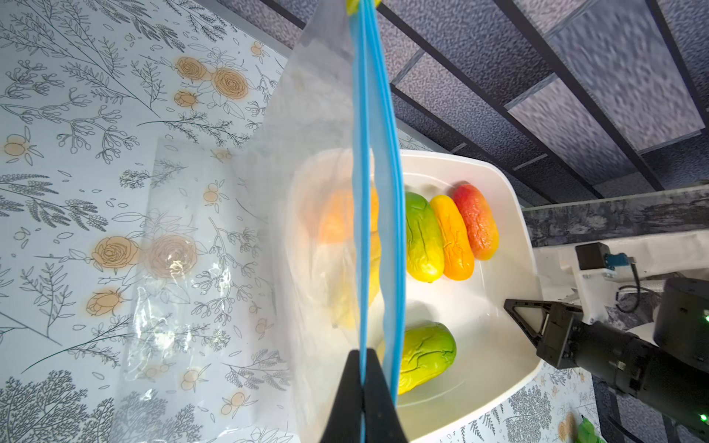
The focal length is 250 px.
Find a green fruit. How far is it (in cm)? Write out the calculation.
Position in the image: (424, 239)
Endpoints: (424, 198), (426, 281)
Size in pixels = sqrt((426 - 424)**2 + (281 - 198)**2) = 83 px
Physical size ~ 10.2 cm
Depth = focal length * physical size / size in pixels = 250 * 10.2 / 83 = 30.7 cm
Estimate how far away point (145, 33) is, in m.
0.268
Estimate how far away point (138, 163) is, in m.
0.240
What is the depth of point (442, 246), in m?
0.327
